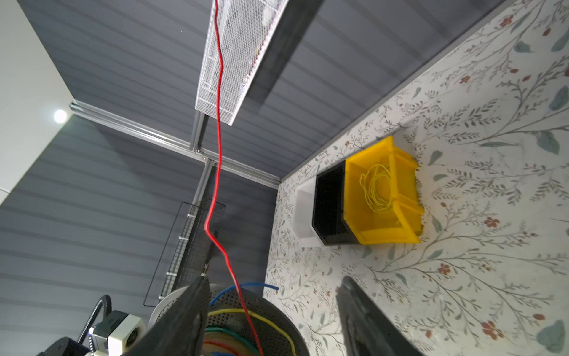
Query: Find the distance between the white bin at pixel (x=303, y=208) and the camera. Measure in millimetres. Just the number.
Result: 670
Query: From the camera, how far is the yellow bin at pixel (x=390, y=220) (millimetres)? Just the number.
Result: 414
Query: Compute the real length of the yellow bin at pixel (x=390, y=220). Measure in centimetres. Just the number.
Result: 18.6
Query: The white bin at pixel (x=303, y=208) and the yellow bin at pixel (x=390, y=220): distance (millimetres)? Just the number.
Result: 294
